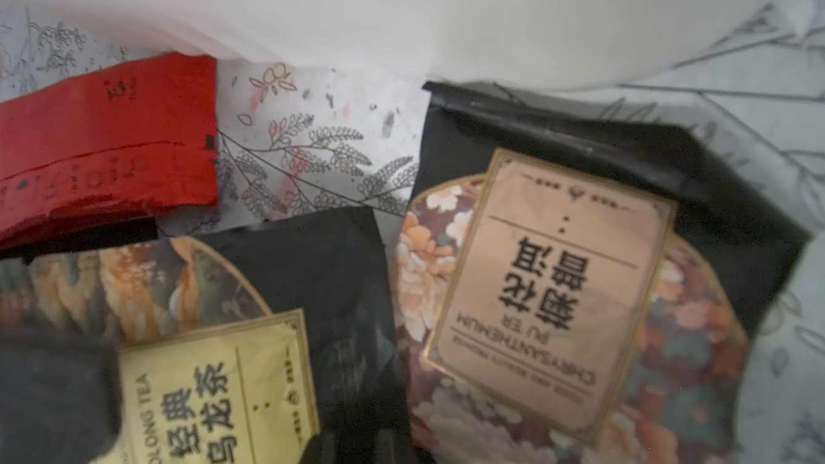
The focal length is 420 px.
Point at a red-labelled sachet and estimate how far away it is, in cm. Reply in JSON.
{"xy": [94, 152], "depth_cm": 13.3}
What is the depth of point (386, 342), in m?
0.097
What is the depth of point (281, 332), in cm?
9.4
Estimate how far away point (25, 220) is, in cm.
13.3
